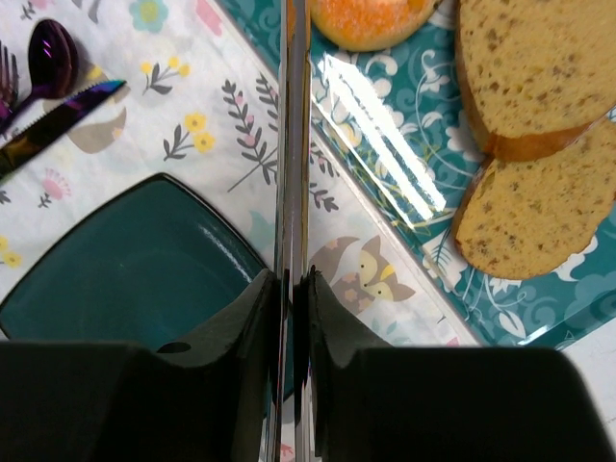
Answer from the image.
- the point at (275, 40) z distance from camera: 24.1 cm.
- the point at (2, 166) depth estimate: 26.7 cm.
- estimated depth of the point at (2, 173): 26.9 cm.
